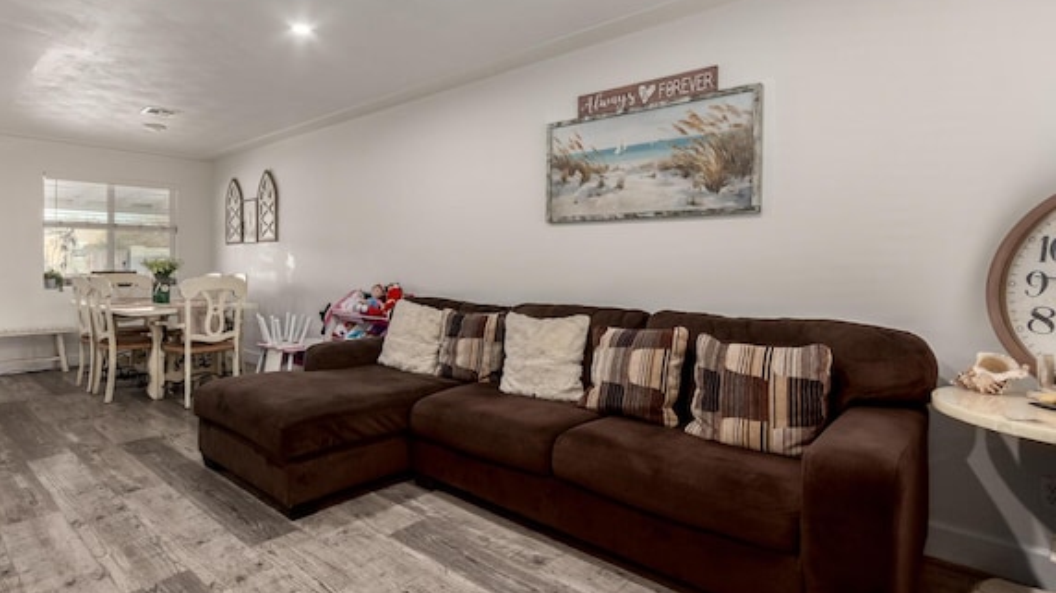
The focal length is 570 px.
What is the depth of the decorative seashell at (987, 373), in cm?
185.0
